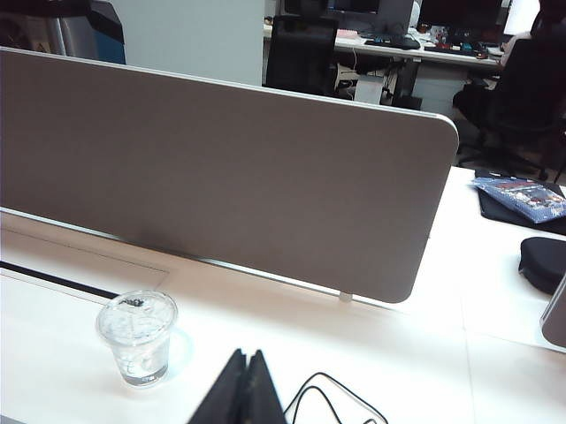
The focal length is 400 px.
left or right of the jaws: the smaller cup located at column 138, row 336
left
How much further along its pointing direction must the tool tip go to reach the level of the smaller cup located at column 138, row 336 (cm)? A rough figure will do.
27
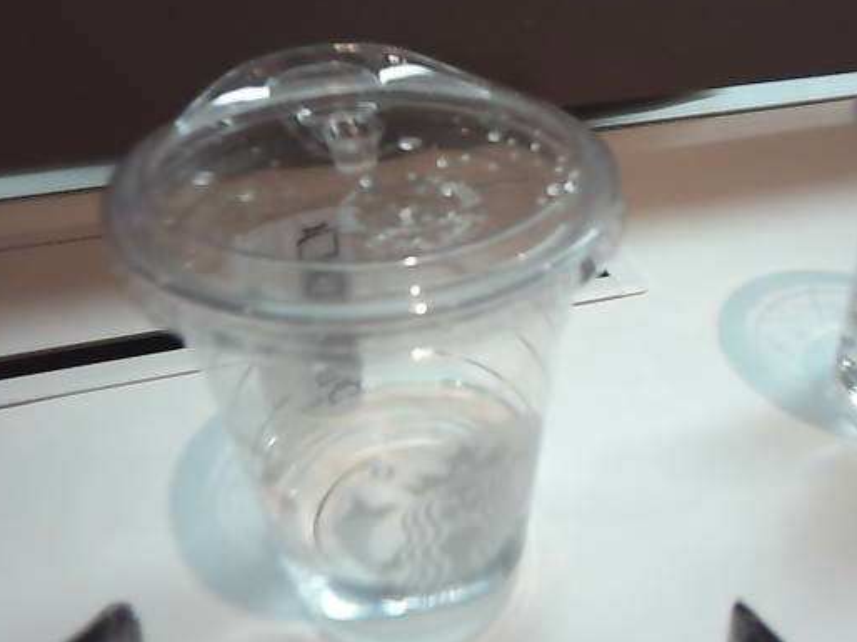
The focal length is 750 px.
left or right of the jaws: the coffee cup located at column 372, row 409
left
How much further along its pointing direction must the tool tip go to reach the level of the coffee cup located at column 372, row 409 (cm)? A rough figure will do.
16
